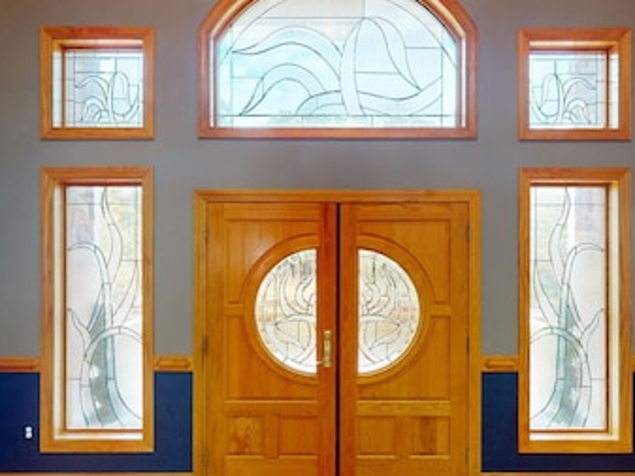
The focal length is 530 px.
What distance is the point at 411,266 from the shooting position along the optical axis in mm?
3691

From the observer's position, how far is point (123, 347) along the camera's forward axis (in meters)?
3.79

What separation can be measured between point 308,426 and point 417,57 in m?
2.75

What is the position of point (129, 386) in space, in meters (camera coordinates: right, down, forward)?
(-1.34, 1.06, 3.79)

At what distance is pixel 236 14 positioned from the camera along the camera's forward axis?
3845 millimetres

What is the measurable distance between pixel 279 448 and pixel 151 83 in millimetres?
2709

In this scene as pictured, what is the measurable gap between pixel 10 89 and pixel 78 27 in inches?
25.5

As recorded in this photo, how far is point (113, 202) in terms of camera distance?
382 cm

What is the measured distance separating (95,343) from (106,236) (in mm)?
771

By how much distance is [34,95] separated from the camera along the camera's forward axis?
3.79 m

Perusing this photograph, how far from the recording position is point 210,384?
370 cm

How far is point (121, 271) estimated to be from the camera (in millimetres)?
3804

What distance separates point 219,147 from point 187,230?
0.62 metres

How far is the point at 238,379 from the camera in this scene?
3.71 meters

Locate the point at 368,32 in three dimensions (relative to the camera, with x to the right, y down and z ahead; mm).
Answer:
(371, -1480, 3847)

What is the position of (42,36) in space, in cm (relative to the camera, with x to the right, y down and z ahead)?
(-193, -141, 379)

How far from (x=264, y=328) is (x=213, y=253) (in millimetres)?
638

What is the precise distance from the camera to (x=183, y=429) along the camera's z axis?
369 cm
